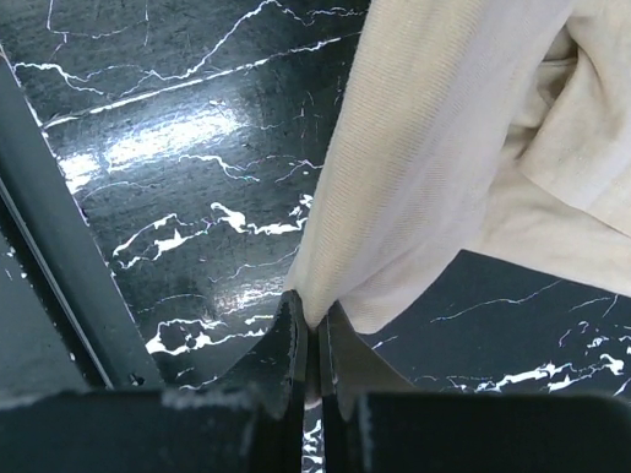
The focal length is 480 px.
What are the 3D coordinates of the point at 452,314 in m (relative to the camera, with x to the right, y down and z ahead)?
(0.085, 0.048, 0.296)

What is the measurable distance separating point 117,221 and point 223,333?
9.0 centimetres

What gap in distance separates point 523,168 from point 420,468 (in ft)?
0.835

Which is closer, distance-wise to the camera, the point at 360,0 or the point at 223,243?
the point at 360,0

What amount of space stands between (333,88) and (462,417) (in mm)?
230

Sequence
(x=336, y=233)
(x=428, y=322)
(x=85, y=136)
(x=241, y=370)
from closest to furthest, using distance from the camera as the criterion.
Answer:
(x=241, y=370)
(x=336, y=233)
(x=85, y=136)
(x=428, y=322)

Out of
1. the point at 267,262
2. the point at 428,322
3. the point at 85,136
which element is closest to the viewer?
the point at 85,136

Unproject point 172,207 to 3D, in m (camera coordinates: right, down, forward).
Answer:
(-0.078, -0.016, 0.262)

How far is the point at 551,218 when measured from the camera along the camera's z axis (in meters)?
0.272

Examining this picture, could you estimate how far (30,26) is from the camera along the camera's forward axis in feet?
0.744

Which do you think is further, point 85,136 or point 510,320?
point 510,320

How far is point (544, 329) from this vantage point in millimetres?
304

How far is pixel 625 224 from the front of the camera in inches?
10.54

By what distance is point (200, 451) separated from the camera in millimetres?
38

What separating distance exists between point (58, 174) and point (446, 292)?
0.749 feet

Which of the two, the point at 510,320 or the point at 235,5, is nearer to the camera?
the point at 235,5

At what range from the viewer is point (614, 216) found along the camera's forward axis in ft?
0.882

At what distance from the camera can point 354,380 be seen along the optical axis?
0.082 metres

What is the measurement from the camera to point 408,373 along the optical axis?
0.085 meters

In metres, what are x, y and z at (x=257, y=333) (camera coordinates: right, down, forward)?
(-0.035, 0.059, 0.293)

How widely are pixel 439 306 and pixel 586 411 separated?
0.268m

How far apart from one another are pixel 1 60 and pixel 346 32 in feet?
0.550

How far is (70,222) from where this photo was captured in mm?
262
